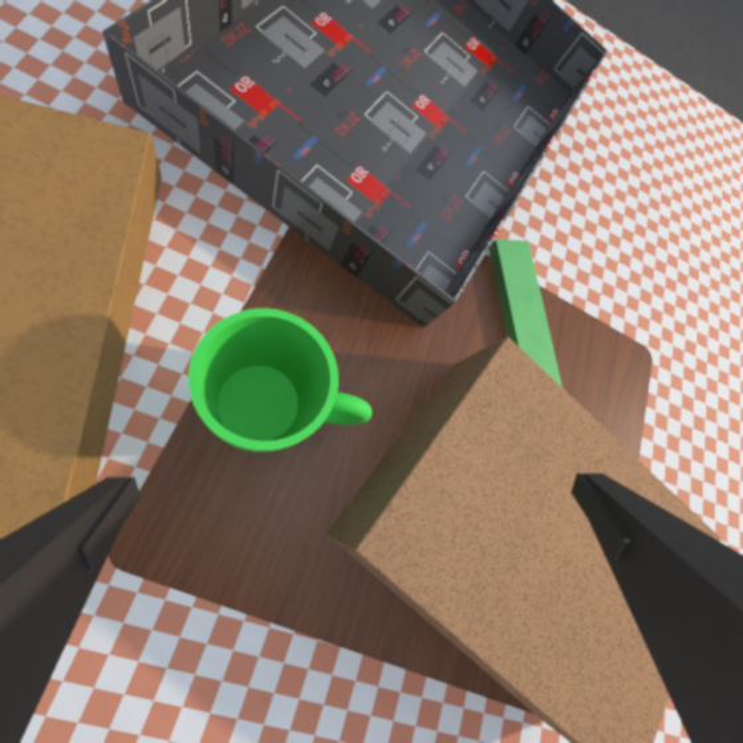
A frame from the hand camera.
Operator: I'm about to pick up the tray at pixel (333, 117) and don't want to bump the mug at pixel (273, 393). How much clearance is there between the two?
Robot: 9 centimetres.
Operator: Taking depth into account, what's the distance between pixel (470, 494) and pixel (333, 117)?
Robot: 32 centimetres.
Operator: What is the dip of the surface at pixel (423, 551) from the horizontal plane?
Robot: 0°.
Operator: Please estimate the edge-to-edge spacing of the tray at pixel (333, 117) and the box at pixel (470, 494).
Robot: 4 centimetres.
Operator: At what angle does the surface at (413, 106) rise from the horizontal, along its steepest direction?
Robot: 0°.
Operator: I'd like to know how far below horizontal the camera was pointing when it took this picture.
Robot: 67°.
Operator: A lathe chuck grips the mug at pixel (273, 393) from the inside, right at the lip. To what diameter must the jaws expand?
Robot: 6 centimetres.
